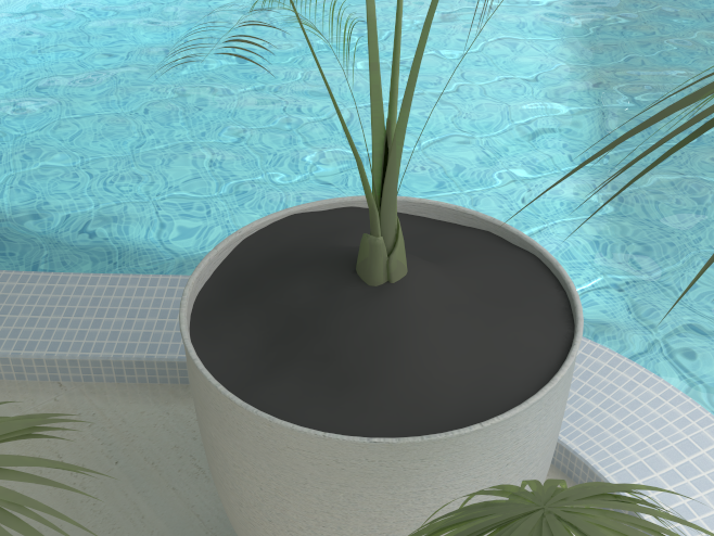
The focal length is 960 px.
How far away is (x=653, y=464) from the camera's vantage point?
6.71ft

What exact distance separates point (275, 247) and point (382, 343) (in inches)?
15.2

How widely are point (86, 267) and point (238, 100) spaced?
133cm

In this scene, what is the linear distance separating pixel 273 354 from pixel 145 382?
98 cm

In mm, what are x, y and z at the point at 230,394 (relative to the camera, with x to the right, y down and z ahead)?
(-184, 185, 1402)

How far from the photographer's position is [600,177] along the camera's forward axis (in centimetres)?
373

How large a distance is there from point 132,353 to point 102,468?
12.3 inches

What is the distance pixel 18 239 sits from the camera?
3.36m

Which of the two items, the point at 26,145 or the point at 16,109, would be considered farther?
the point at 16,109

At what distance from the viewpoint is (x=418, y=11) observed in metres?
5.16

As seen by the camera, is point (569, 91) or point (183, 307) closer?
point (183, 307)

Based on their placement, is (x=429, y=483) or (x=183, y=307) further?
(x=183, y=307)

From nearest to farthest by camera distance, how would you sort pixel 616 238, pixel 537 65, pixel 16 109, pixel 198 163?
pixel 616 238 → pixel 198 163 → pixel 16 109 → pixel 537 65

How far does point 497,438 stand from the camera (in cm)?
139

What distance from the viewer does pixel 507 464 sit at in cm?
144

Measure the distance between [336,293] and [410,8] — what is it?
156 inches

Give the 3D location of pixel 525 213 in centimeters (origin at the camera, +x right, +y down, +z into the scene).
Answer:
(62, -20, 351)

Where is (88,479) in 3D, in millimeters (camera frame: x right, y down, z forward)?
(-592, 466, 2122)

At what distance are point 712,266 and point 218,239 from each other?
5.55 ft

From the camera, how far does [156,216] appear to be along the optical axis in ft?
11.4

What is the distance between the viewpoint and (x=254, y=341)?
153 cm

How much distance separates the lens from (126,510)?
205cm

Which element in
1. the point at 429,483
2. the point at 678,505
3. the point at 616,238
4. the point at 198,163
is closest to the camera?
the point at 429,483
